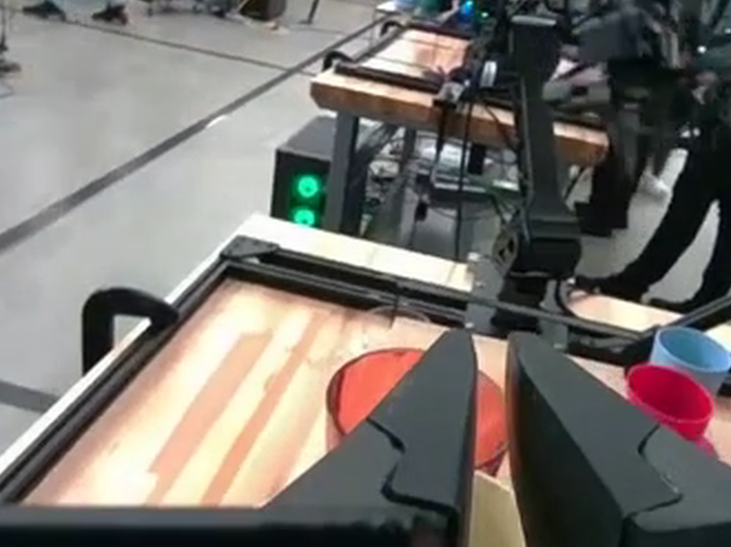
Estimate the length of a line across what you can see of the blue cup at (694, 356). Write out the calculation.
Actual span ≈ 8.1 cm
Edges: (654, 337), (728, 373)
Apparent span = √((728 - 654)² + (373 - 337)²) = 82 px
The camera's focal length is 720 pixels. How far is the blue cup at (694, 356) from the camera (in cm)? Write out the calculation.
Distance = focal length · actual span / apparent span = 720 · 8.1 / 82 = 71.1 cm
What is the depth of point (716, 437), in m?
0.78
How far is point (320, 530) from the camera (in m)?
0.04
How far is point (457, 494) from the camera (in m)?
0.06
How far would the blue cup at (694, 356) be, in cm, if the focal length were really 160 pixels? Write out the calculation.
Distance = focal length · actual span / apparent span = 160 · 8.1 / 82 = 15.8 cm
